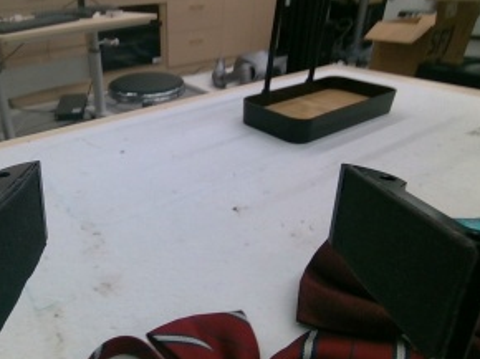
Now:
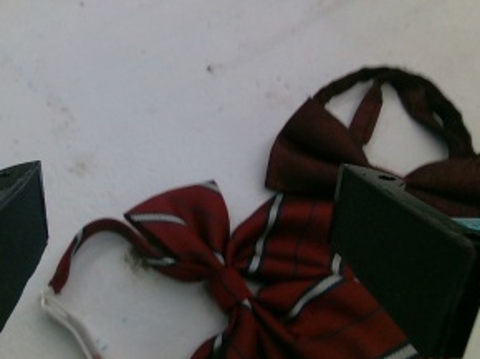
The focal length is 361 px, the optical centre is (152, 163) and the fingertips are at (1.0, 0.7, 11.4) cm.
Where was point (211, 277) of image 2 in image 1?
out of view
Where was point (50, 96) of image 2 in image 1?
[85, 221]
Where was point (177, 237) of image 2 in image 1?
out of view
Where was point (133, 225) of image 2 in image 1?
[155, 347]
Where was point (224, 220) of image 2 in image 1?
[254, 351]
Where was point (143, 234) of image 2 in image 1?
[165, 356]
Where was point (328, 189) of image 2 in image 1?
[368, 327]
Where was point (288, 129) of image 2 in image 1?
[316, 262]
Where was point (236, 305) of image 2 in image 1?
out of view
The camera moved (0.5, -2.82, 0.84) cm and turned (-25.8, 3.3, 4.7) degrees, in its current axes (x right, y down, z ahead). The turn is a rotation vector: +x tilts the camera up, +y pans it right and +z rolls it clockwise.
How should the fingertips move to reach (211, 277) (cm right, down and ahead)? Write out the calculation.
In image 1: out of view, so can't triangulate
Depth by eye ≈ 17.4 cm
Right of the camera = (x - centre x) * depth / focal length = (211 - 152) * 17.4 / 361 = 2.8 cm
Down from the camera = (y - centre y) * depth / focal length = (277 - 163) * 17.4 / 361 = 5.5 cm
Offset = (right, down, depth) - fingertips = (2.8, 5.5, 17.4) - (1.0, 0.7, 11.4) = (1.8, 4.8, 6.0) cm
Would the fingertips close on that exact spot? no
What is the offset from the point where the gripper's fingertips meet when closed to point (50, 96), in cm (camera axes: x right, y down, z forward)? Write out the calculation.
In image 1: (85, 221)
Lens distortion: small
Without the rotation = (85, 221) rotated by (25.8, -3.3, -4.7) degrees = (59, 61)
Shift in y = 61 - 96 = -35 px
Pixels from centre = 61 - 163 = -102 px
Depth = (focal length * move down - pixels from centre * move ahead) / shift = (361 * (-2.82) - (-102) * 0.84) / (-35) = (-1018.02 - (-85.68)) / (-35) = -932.34 / (-35) = 26.6 cm
Right of the camera = (x - centre x) * depth / focal length = (50 - 152) * 26.6 / 361 = -7.5 cm
Down from the camera = (y - centre y) * depth / focal length = (96 - 163) * 26.6 / 361 = -4.9 cm
Offset = (right, down, depth) - fingertips = (-7.5, -4.9, 26.6) - (1.0, 0.7, 11.4) = (-8.5, -5.6, 15.2) cm
Would the fingertips close on that exact spot? no
